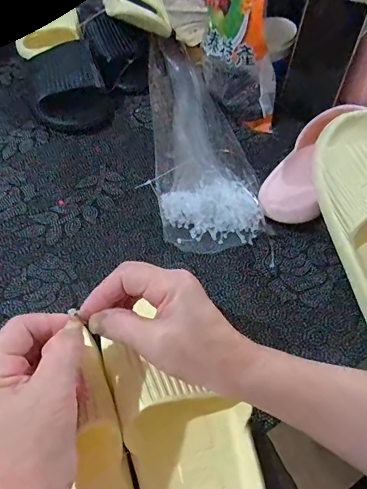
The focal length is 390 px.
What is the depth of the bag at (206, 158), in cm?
54.1
